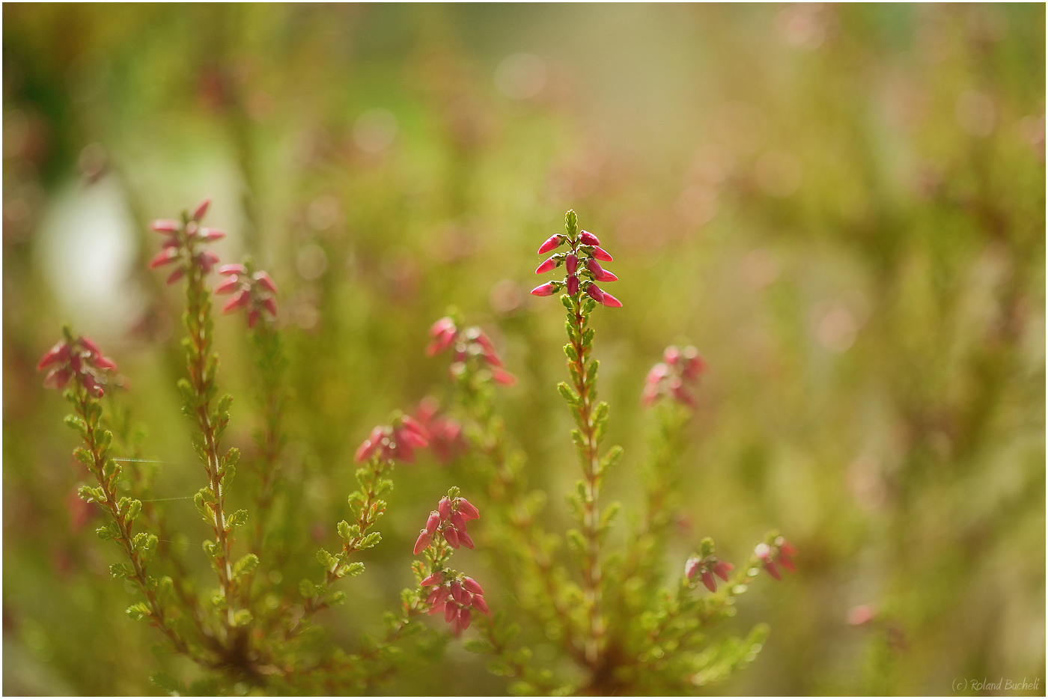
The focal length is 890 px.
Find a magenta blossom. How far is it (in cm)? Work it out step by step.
Pixel: (578, 269)
Opposite edges: (542, 245), (621, 301)
Size in pixels = √((621 - 542)² + (301 - 245)²) = 97 px
True size ≈ 1.5 cm
Distance = focal length × true size / size in pixels = 890 × 1.5 / 97 = 13.8 cm
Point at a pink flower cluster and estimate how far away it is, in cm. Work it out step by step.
Pixel: (466, 348)
Opposite edges: (430, 327), (516, 377)
Size in pixels = √((516 - 430)² + (377 - 327)²) = 99 px
True size ≈ 1.9 cm
Distance = focal length × true size / size in pixels = 890 × 1.9 / 99 = 17.1 cm
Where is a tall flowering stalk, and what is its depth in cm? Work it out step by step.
Pixel: (585, 403)
Opposite edges: (573, 211), (597, 664)
Size in pixels = √((597 - 573)² + (664 - 211)²) = 454 px
True size ≈ 7.4 cm
Distance = focal length × true size / size in pixels = 890 × 7.4 / 454 = 14.5 cm
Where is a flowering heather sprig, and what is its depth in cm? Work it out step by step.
Pixel: (206, 391)
Opposite edges: (183, 212), (230, 630)
Size in pixels = √((230 - 183)² + (630 - 212)²) = 421 px
True size ≈ 6.9 cm
Distance = focal length × true size / size in pixels = 890 × 6.9 / 421 = 14.6 cm
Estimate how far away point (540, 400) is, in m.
0.23
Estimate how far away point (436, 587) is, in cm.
14.5
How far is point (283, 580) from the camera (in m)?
0.18
